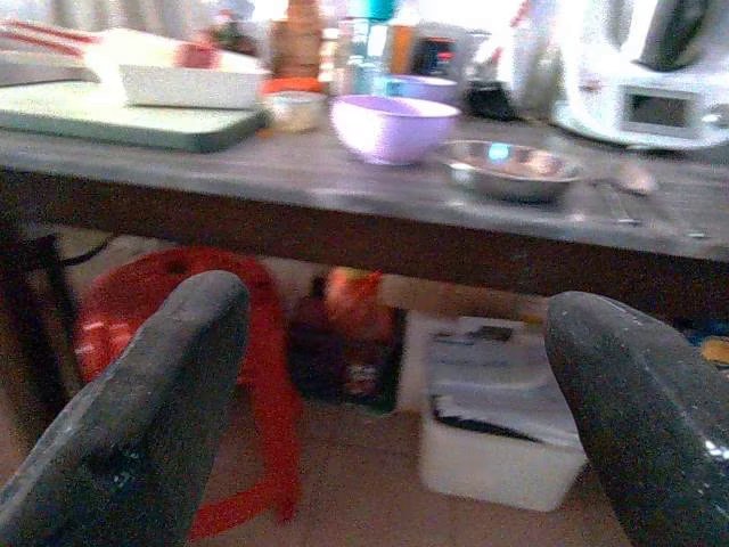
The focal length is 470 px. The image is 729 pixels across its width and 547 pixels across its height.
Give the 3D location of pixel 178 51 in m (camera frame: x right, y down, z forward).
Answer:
(-0.275, -0.319, 0.661)

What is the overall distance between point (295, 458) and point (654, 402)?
89.5cm

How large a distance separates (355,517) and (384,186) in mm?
729

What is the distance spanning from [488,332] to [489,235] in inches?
23.38

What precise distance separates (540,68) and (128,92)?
0.771m

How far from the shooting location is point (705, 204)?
0.513 m

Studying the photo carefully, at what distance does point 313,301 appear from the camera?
1.147 meters

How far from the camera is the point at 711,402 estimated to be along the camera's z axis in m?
0.062

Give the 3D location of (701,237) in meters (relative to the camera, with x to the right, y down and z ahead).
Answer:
(0.301, -0.033, 0.418)

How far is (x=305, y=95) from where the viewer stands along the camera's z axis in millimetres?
684

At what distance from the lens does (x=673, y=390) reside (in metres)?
0.065

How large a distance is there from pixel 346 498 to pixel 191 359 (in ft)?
3.265

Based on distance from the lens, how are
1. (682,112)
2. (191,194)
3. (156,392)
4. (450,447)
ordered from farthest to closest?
(450,447) → (682,112) → (191,194) → (156,392)

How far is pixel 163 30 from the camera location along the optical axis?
103.8 centimetres

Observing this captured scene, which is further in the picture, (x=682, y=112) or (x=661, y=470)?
(x=682, y=112)

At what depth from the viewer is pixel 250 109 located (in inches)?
26.11

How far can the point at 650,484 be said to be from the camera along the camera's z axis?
0.067 meters

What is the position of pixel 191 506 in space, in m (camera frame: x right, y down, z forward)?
(-0.028, 0.037, 0.073)

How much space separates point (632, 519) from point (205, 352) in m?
0.072

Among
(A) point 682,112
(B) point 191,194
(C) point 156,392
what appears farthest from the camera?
(A) point 682,112

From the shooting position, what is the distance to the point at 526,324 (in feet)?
3.274

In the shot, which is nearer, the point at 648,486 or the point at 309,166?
the point at 648,486

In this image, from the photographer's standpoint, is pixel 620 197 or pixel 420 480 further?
pixel 420 480
